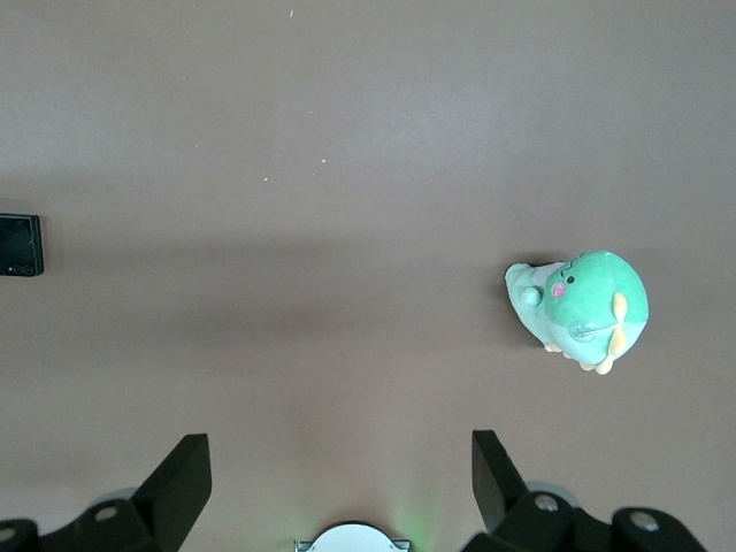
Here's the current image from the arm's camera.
Operator: distance from the spot at (x=161, y=510) to the spot at (x=707, y=208) in inches? No need to be exact. Format: JSON
Robot: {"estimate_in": 29}
Operator: How far away does the spot at (x=133, y=294) sit from the point where this was shot in inches? No need to be exact. Format: JSON
Robot: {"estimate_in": 25}
Operator: Which one is farther, camera-wise: the spot at (x=161, y=510) or the spot at (x=648, y=481)? Format: JSON
Robot: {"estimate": "spot at (x=648, y=481)"}
Operator: What is the direct line distance between the spot at (x=133, y=294) and the spot at (x=315, y=93) in inches? No need to be exact. Format: JSON
Robot: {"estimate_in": 15}
Operator: Depth of the spot at (x=315, y=93) from the viewer in inches? No need to be exact. Format: JSON
Robot: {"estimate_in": 22}
